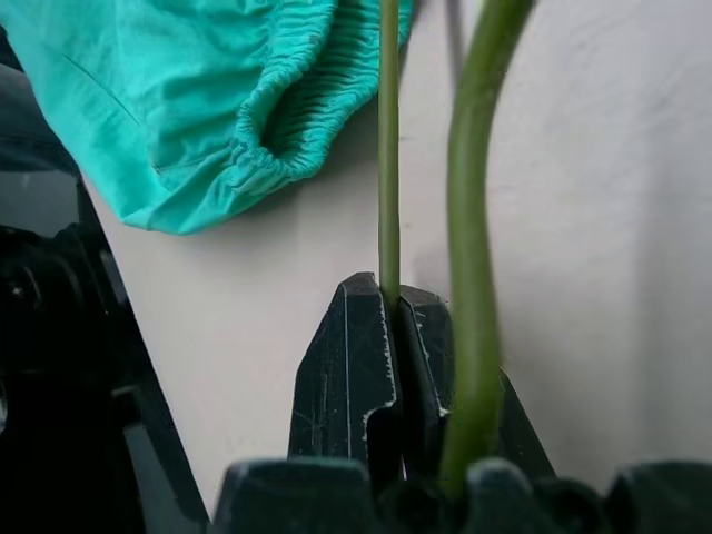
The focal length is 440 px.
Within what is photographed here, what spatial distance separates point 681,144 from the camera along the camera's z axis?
8.6 cm

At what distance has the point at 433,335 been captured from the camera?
68 millimetres

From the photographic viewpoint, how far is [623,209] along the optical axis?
91mm

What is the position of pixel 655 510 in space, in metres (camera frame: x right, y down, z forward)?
(0.033, 0.027, 0.047)

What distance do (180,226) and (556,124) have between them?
11.4 centimetres

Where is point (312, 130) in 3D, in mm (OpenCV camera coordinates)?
(-11, -37, 125)

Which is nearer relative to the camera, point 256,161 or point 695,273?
point 695,273

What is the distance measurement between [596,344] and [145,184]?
15.9 centimetres

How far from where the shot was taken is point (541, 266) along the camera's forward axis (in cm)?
9.9

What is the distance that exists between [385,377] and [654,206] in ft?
0.221

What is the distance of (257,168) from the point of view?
0.399 ft

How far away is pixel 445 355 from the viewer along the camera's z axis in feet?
0.213

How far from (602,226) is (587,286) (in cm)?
1.3

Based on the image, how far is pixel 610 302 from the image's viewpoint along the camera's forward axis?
0.092 m

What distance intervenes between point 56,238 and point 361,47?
1.143 feet

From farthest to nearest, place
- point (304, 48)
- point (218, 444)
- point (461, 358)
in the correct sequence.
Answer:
1. point (218, 444)
2. point (304, 48)
3. point (461, 358)

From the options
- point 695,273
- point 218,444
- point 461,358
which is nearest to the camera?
point 461,358

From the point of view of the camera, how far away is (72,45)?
0.196m

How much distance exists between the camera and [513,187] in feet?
0.337

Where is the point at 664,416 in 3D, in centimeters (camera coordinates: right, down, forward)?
(6.1, 3.0, 8.6)

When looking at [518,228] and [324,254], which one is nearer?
[518,228]

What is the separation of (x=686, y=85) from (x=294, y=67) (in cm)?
8.8

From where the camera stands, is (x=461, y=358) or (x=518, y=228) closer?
(x=461, y=358)
